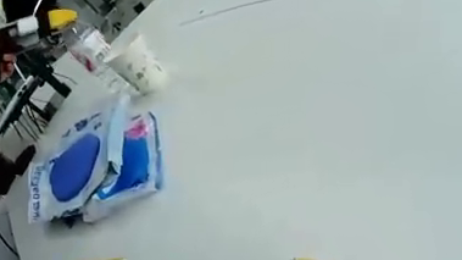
How wide do my fingers need to spread to hold the paper cup, in centimetres?
Roughly 5.3 cm
